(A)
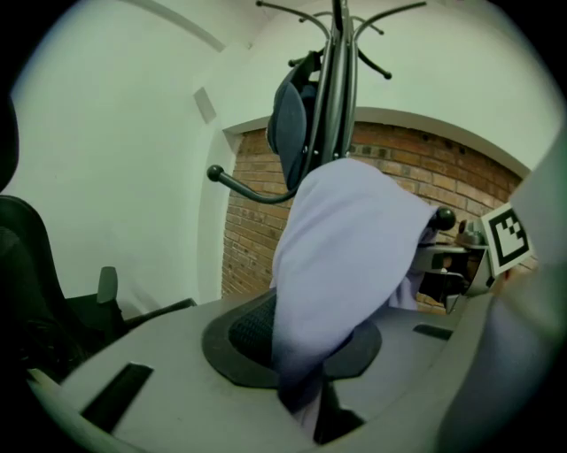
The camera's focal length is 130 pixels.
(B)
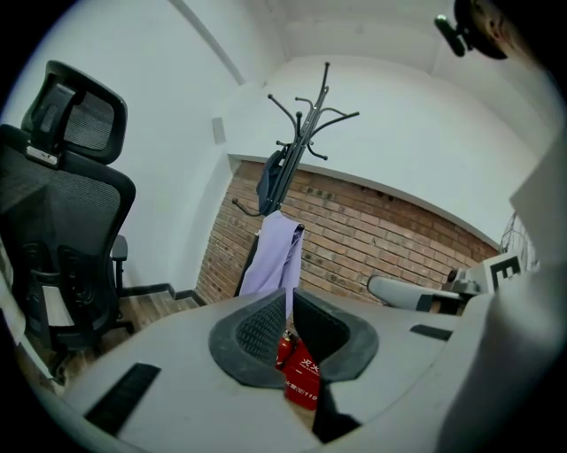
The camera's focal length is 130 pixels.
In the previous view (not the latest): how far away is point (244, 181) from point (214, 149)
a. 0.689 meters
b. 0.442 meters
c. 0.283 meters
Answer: c
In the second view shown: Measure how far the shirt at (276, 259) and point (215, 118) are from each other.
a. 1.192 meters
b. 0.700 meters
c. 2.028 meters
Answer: a
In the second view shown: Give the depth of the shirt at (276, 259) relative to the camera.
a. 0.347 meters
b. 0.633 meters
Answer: a
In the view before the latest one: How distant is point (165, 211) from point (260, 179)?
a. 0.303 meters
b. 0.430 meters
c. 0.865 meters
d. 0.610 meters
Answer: d
